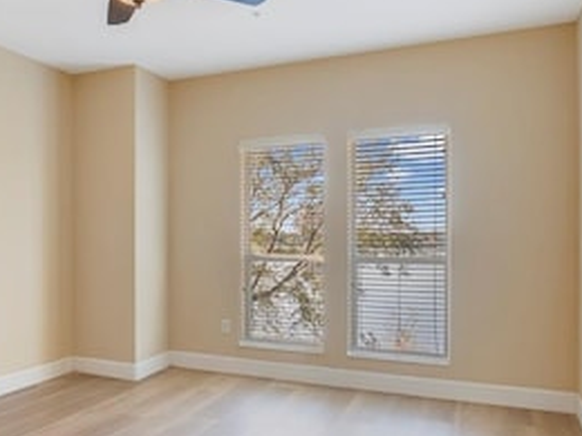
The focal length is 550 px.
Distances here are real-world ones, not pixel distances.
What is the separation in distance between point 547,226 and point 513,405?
1.30m

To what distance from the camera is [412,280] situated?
4551mm

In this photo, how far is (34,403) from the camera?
3678mm

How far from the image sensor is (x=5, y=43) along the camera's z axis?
12.8ft

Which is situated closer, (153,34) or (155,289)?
(153,34)

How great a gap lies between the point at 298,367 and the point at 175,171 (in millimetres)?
2124

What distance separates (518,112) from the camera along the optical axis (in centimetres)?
435

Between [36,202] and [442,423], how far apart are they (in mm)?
3486

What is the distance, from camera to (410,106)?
14.9ft

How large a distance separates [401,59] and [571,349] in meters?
2.44

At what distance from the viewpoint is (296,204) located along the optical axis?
16.0 ft

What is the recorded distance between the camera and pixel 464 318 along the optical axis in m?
4.38

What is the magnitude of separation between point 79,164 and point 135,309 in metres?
1.43

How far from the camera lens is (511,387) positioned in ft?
14.0

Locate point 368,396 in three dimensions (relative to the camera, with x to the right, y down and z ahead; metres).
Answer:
(0.54, 1.39, 4.34)

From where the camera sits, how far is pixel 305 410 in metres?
3.93

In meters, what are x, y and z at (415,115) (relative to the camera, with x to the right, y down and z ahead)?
(0.88, -0.78, 4.53)

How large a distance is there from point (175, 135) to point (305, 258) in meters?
1.69

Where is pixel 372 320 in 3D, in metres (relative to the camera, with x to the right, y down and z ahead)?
(0.60, 0.85, 4.61)

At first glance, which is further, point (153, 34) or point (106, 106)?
point (106, 106)
